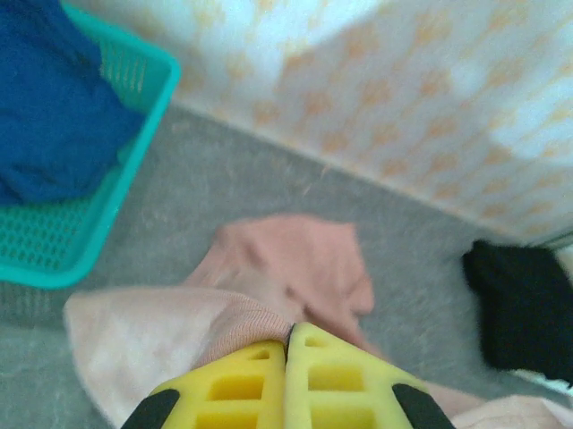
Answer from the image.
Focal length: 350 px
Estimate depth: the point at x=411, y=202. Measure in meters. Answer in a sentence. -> The distance from the camera to the point at x=411, y=202 is 0.742 m.
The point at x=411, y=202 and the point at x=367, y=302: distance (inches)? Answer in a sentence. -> The segment joining the point at x=411, y=202 and the point at x=367, y=302 has a length of 11.3 in.
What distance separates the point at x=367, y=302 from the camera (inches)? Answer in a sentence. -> The point at x=367, y=302 sits 21.8 in from the camera.
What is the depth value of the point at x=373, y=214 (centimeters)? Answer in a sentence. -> In camera coordinates, the point at x=373, y=214 has a depth of 67.6 cm.
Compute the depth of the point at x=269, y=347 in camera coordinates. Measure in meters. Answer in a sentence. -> The point at x=269, y=347 lies at roughly 0.086 m from the camera.
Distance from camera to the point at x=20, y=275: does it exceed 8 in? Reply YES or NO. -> YES
